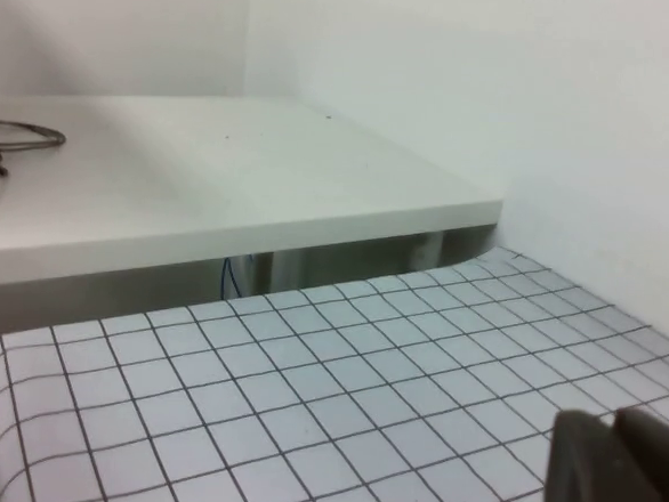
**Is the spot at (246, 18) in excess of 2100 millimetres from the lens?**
no

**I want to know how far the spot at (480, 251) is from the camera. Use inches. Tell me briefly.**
The camera is separated from the spot at (480, 251) by 36.9 inches.

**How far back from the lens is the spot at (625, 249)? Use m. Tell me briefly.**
The distance from the camera to the spot at (625, 249) is 0.750 metres.

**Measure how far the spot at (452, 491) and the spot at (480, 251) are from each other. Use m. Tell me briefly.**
The straight-line distance between the spot at (452, 491) and the spot at (480, 251) is 0.505 metres.

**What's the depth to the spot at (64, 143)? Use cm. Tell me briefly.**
The estimated depth of the spot at (64, 143) from the camera is 94.4 centimetres.

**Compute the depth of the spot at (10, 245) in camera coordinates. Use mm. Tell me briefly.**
The estimated depth of the spot at (10, 245) from the camera is 654 millimetres.

